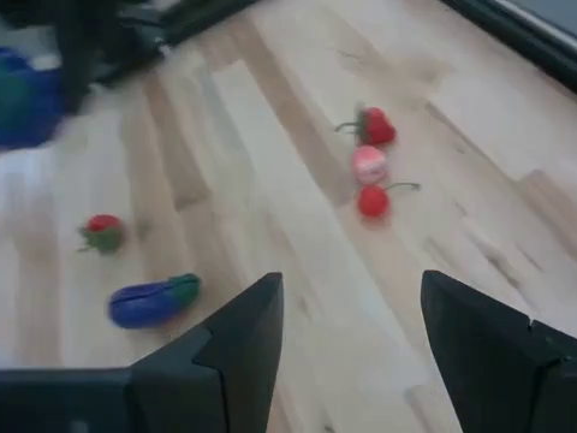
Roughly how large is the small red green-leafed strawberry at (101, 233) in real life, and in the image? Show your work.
Actual size ≈ 3.6 cm
Edge pixels: (101, 214), (101, 253)
Apparent size = 253 - 214 = 39 px
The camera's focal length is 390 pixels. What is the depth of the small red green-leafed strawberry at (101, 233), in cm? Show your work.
Depth = focal length · actual size / apparent size = 390 · 3.6 / 39 = 36.0 cm
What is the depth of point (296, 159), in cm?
37.2
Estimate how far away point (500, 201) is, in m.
0.295
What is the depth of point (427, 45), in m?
0.405
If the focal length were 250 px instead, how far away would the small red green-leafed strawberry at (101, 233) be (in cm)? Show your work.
Depth = focal length · actual size / apparent size = 250 · 3.6 / 39 = 23.1 cm
